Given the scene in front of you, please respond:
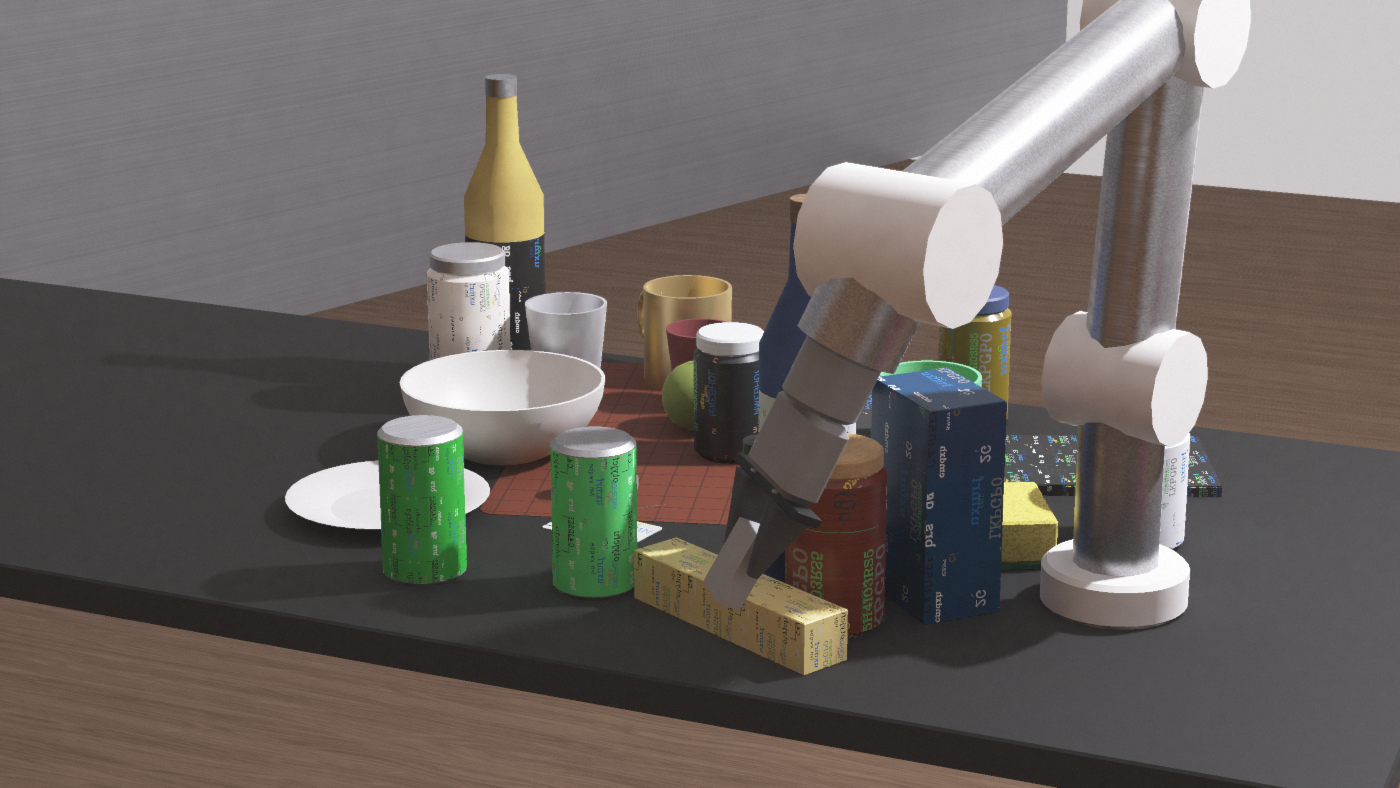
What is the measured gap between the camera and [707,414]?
2288 millimetres

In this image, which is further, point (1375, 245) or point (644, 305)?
point (1375, 245)

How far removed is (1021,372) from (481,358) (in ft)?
9.390

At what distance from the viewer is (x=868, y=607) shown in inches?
75.62

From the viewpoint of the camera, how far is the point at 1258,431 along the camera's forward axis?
15.683ft

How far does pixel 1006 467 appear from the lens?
2262mm

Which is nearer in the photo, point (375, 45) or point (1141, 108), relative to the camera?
point (1141, 108)

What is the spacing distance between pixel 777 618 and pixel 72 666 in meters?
2.140

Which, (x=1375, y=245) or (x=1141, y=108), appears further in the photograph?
(x=1375, y=245)

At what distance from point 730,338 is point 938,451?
39.9cm

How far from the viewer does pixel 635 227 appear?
6.240m

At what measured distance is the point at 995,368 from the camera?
2367 millimetres

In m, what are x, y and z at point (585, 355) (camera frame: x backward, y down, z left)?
(-2.404, -0.036, 0.106)

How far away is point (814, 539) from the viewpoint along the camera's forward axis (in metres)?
1.900

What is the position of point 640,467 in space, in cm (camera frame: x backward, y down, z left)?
(-229.1, 6.5, 5.3)

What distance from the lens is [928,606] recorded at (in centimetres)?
194.6

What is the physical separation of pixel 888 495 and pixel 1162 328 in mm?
244
